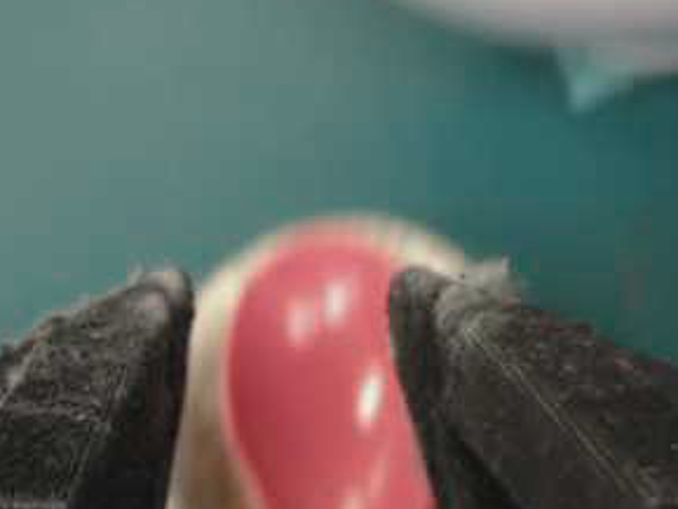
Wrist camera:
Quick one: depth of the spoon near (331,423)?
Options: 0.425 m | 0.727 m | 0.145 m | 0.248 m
0.248 m
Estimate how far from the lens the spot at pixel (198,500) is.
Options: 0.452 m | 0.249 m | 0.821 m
0.249 m
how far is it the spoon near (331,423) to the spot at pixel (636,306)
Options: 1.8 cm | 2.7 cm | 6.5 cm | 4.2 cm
6.5 cm
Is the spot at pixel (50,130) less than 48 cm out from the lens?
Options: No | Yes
Yes
